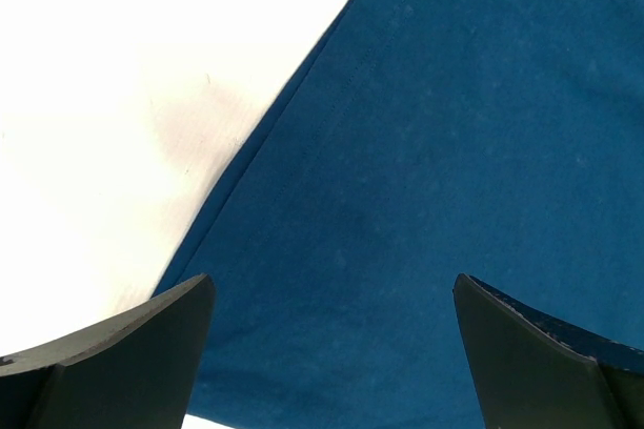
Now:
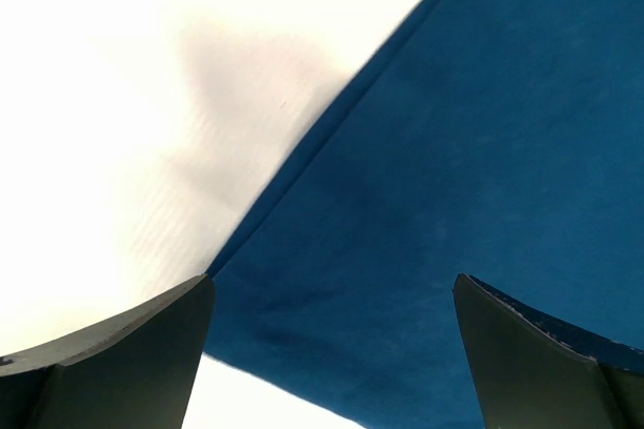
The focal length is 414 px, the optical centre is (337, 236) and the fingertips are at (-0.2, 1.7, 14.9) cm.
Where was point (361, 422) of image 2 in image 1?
out of view
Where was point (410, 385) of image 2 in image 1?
[334, 399]
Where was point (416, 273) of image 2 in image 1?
[323, 300]
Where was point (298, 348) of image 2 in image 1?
[227, 382]
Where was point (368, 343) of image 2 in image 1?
[291, 367]
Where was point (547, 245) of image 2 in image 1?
[431, 260]
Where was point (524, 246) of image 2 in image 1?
[412, 264]
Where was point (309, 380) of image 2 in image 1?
[241, 409]
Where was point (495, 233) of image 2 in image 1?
[385, 256]
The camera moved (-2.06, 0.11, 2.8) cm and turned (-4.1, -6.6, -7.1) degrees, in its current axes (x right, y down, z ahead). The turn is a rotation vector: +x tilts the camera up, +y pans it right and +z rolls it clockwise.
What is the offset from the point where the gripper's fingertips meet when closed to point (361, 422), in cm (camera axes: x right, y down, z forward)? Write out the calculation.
Match in image 1: out of view, so can't triangulate
Depth ≈ 19.5 cm
Right of the camera = (x − centre x) × depth ÷ focal length = (361 − 337) × 19.5 ÷ 414 = 1.1 cm
Down from the camera = (y − centre y) × depth ÷ focal length = (422 − 236) × 19.5 ÷ 414 = 8.8 cm
From the fingertips = (right, down, depth) − fingertips = (1.1, 8.8, 19.5) − (-0.2, 1.7, 14.9) = (1.3, 7.1, 4.6) cm
Is that point where the fingertips would close? no
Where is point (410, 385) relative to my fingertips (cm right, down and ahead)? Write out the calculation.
Match in image 1: (334, 399)
Lens distortion: small
Without the rotation = (334, 399) rotated by (4.1, 6.6, 7.1) degrees = (363, 367)
Shift in x = 363 − 410 = -47 px
Pixels from centre = 363 − 337 = 26 px
Depth = (focal length × move right − pixels from centre × move ahead) ÷ shift = (414 × (-2.06) − 26 × 2.8) ÷ (-47) = (-852.84 − 72.8) ÷ (-47) = -925.64 ÷ (-47) = 19.7 cm
Right of the camera = (x − centre x) × depth ÷ focal length = (410 − 337) × 19.7 ÷ 414 = 3.5 cm
Down from the camera = (y − centre y) × depth ÷ focal length = (385 − 236) × 19.7 ÷ 414 = 7.1 cm
From the fingertips = (right, down, depth) − fingertips = (3.5, 7.1, 19.7) − (-0.2, 1.7, 14.9) = (3.7, 5.4, 4.8) cm
Is that point where the fingertips would close? no
